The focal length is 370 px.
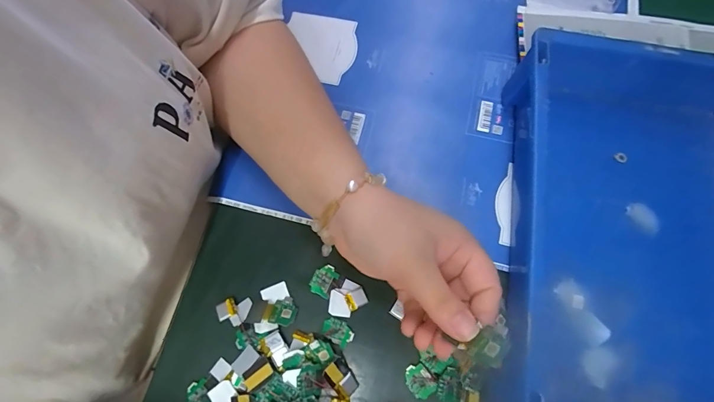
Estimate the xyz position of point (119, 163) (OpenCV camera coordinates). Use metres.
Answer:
(-0.130, -0.021, 0.203)

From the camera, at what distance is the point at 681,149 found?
335 mm

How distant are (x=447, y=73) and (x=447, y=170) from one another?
0.340 ft

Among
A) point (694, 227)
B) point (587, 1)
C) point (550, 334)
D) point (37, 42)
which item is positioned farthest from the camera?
point (587, 1)

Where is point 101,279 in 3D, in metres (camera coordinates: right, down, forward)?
(-0.148, 0.045, 0.215)

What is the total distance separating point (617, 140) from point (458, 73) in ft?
0.50

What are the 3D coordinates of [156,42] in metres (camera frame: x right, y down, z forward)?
(-0.117, -0.092, 0.216)

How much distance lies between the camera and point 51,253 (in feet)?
0.65

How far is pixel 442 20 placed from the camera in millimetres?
384

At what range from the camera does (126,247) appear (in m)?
0.22

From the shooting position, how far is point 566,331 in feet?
0.92

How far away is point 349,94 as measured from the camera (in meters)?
0.36

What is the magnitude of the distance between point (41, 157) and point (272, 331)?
190mm

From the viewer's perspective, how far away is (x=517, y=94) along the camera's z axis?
33.5 centimetres

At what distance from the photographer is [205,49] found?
27.7cm

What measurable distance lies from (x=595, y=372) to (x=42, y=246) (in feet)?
1.19

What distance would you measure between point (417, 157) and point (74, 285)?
0.872ft

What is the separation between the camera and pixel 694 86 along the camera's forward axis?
317 millimetres

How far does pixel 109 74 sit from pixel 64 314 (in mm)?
132

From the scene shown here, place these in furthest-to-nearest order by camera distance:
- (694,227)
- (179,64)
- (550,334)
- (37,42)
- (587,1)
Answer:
(587,1) → (694,227) → (550,334) → (179,64) → (37,42)

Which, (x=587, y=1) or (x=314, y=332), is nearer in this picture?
(x=314, y=332)

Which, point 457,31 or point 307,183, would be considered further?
point 457,31

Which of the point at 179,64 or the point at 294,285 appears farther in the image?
the point at 294,285
